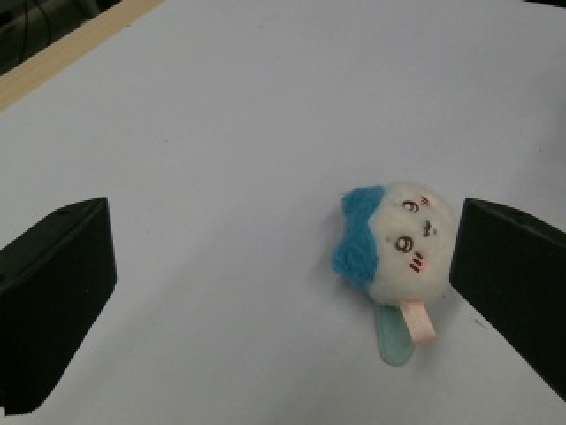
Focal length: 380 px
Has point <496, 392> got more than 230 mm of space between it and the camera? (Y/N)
N.
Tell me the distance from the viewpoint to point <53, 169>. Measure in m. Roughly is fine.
It's roughly 0.26 m from the lens.
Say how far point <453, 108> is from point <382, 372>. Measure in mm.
Best guess: 182 mm.
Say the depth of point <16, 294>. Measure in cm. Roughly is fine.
Its depth is about 6 cm.
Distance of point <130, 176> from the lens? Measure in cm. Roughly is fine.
The camera is 25 cm from point <130, 176>.
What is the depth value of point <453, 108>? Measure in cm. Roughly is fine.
I'd say 27 cm.
